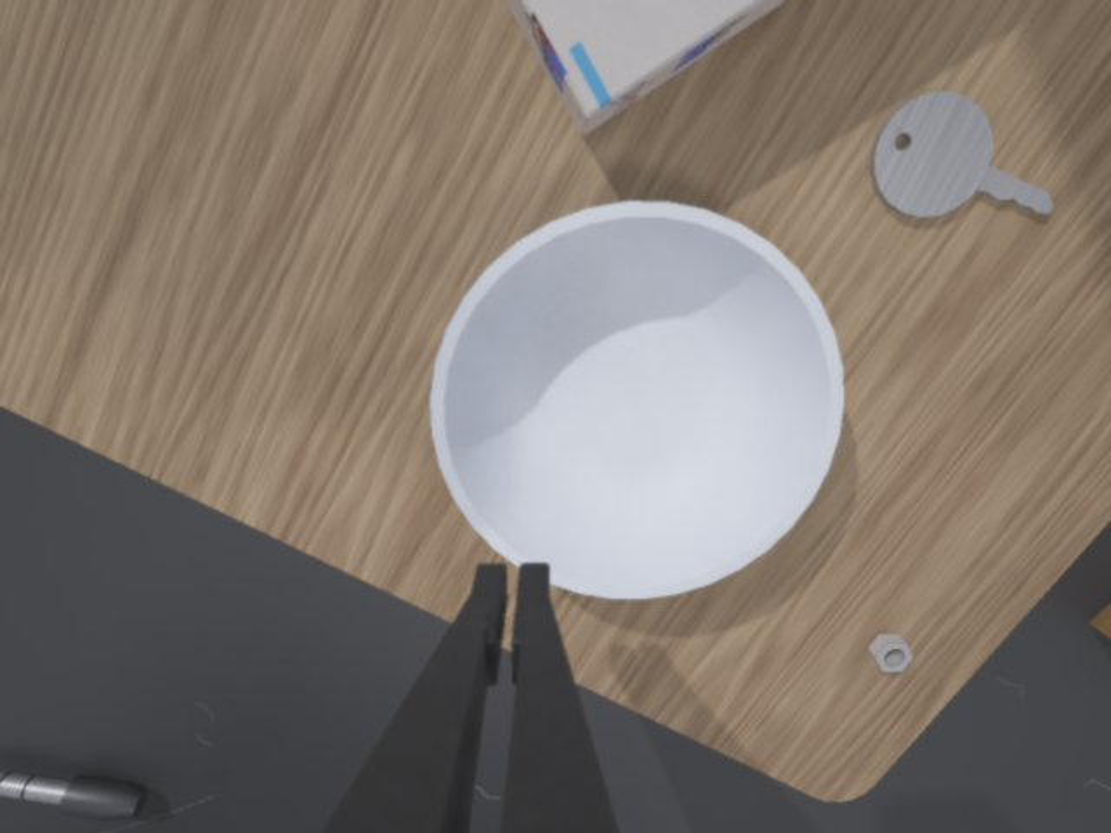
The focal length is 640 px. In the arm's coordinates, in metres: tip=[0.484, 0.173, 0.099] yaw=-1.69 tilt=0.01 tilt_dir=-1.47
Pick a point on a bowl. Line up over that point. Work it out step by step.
Bowl: at (637, 400)
Spot straight below the gripper: (520, 519)
Gap right in the picture: about 0.031 m
Gap up in the picture: about 0.027 m
Picture right, in the arm's axes = (cos(yaw), sin(yaw)) = (cos(-1.69), sin(-1.69)) = (-0.119, -0.993)
Picture up, in the arm's axes = (-sin(yaw), cos(yaw)) = (0.993, -0.119)
Move = gap right * picture right + gap up * picture up = 0.031 * (-0.119, -0.993) + 0.027 * (0.993, -0.119) = (0.023, -0.034) m
Goal = tip + move = (0.484, 0.173) + (0.023, -0.034) = (0.507, 0.139) m
Length of the move = sqrt(0.023^2 + (-0.034)^2) = 0.041 m
Lined up to begin with (within 0.02 m)? 0.041 >= 0.02, so no
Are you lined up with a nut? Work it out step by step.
Nut: at (894, 658)
Spot straight below the gripper: (520, 519)
Gap right in the picture: about 0.110 m
Gap up in the picture: about -0.056 m
Picture right, in the arm's axes = (cos(yaw), sin(yaw)) = (cos(-1.69), sin(-1.69)) = (-0.119, -0.993)
Picture up, in the arm's axes = (-sin(yaw), cos(yaw)) = (0.993, -0.119)
Move = gap right * picture right + gap up * picture up = 0.110 * (-0.119, -0.993) + (-0.056) * (0.993, -0.119) = (-0.069, -0.103) m
Goal = tip + move = (0.484, 0.173) + (-0.069, -0.103) = (0.415, 0.070) m
Length of the move = sqrt((-0.069)^2 + (-0.103)^2) = 0.124 m
Lined up (within 0.02 m)? 0.124 >= 0.02, so no
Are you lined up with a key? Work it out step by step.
Key: at (941, 158)
Spot straight below the gripper: (520, 519)
Gap right in the picture: about 0.103 m
Gap up in the picture: about 0.085 m
Picture right, in the arm's axes = (cos(yaw), sin(yaw)) = (cos(-1.69), sin(-1.69)) = (-0.119, -0.993)
Picture up, in the arm's axes = (-sin(yaw), cos(yaw)) = (0.993, -0.119)
Move = gap right * picture right + gap up * picture up = 0.103 * (-0.119, -0.993) + 0.085 * (0.993, -0.119) = (0.072, -0.112) m
Goal = tip + move = (0.484, 0.173) + (0.072, -0.112) = (0.556, 0.061) m
Length of the move = sqrt(0.072^2 + (-0.112)^2) = 0.133 m
Lined up (within 0.02 m)? 0.133 >= 0.02, so no
